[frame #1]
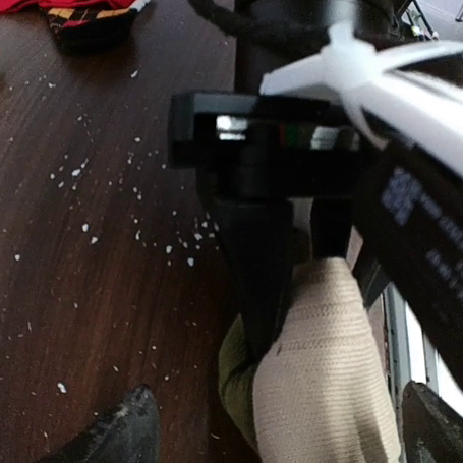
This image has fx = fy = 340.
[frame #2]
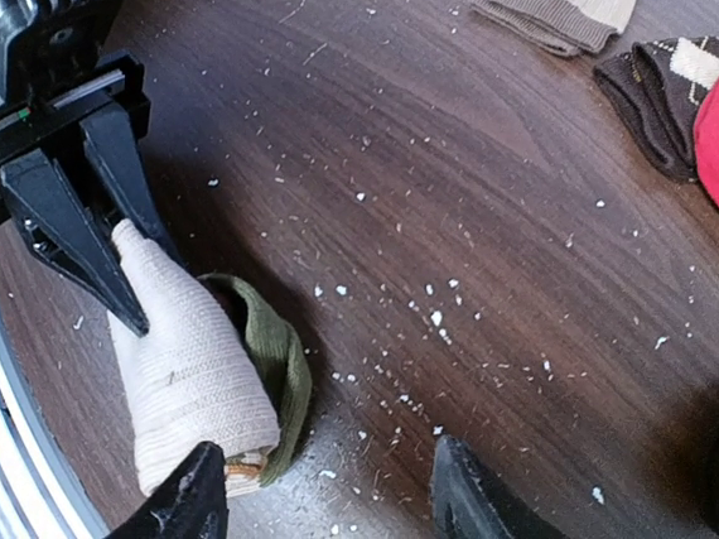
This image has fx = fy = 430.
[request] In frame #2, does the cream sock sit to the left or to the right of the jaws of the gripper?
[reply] left
